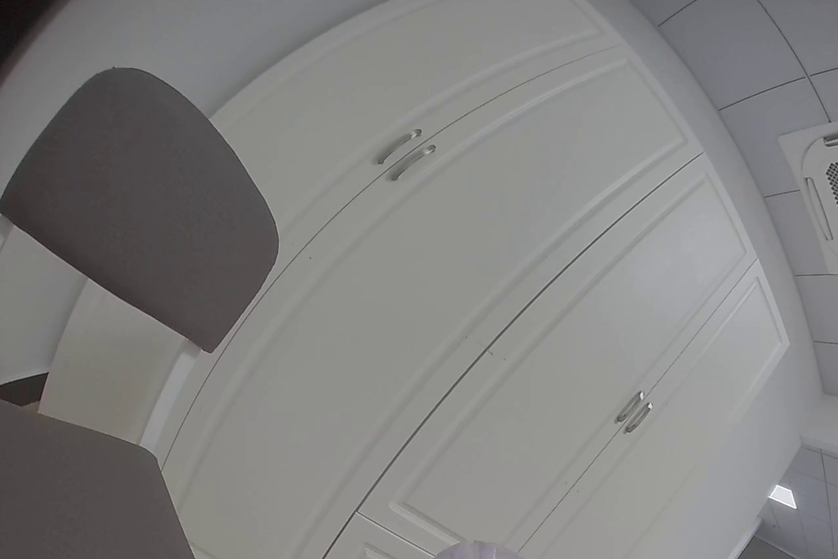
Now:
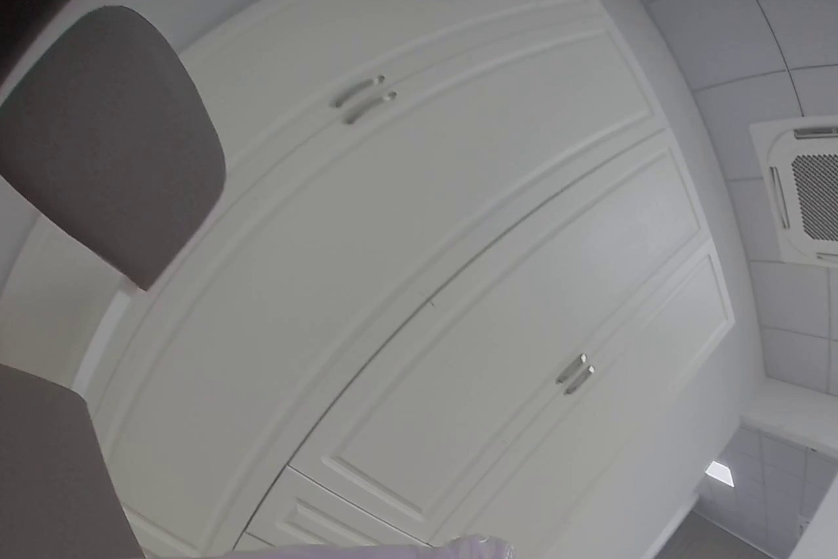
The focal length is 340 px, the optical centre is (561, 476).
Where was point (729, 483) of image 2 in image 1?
[793, 506]
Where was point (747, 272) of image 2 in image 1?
[795, 288]
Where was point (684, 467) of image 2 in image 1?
[747, 494]
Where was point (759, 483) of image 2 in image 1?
[824, 505]
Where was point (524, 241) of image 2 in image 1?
[576, 285]
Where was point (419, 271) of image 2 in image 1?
[476, 322]
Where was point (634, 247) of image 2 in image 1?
[683, 279]
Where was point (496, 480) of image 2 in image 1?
[559, 521]
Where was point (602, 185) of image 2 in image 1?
[646, 220]
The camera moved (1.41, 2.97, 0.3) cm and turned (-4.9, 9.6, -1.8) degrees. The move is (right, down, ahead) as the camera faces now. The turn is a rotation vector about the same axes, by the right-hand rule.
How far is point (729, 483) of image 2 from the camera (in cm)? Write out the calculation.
Same point in image 1: (793, 506)
Lens distortion: too large to triangulate
Depth ≈ 486.4 cm
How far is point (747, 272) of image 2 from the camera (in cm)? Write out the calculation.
Same point in image 1: (795, 288)
Lens distortion: too large to triangulate
Depth ≈ 204.3 cm
